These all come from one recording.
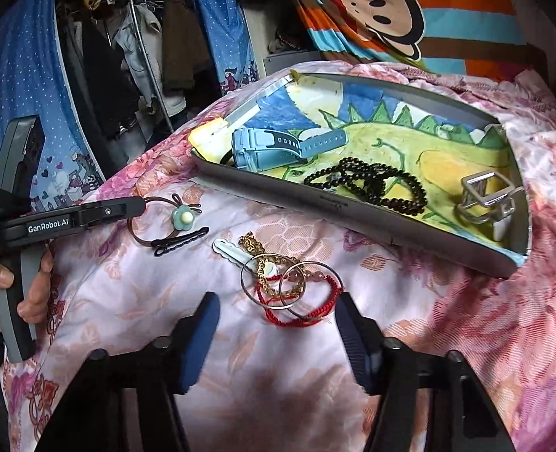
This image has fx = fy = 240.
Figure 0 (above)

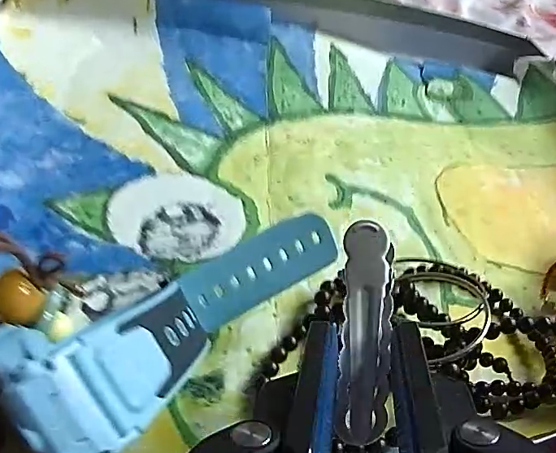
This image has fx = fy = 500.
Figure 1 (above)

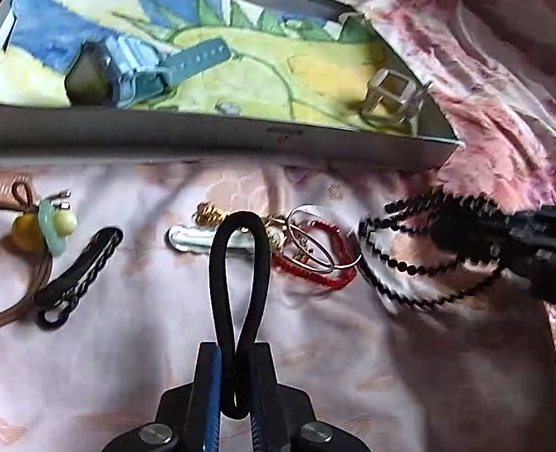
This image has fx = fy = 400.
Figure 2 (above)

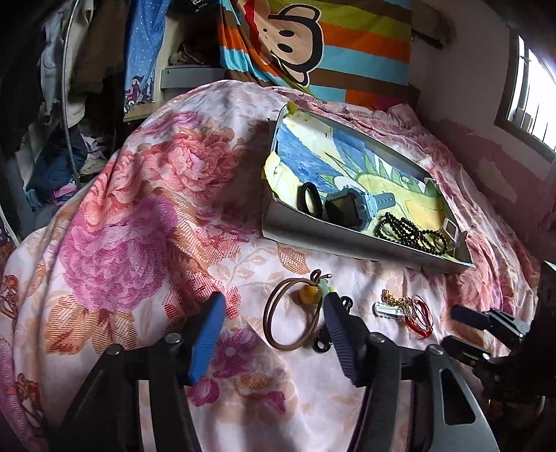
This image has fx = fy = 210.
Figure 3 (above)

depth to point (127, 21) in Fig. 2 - 29.5 cm
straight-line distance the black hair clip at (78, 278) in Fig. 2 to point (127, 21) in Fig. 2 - 25.0 cm
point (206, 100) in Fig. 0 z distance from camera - 109.5 cm
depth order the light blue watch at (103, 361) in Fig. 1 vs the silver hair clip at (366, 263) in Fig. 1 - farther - the silver hair clip
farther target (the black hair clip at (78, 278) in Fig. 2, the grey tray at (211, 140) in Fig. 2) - the grey tray
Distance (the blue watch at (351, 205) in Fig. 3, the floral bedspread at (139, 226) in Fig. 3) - 19.5 cm
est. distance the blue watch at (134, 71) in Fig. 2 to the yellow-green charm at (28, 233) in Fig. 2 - 9.3 cm
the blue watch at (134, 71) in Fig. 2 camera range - 18.0 cm
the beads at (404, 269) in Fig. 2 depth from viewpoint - 22.6 cm
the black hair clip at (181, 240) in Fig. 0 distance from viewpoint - 19.9 cm
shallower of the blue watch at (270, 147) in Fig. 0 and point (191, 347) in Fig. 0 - point (191, 347) in Fig. 0
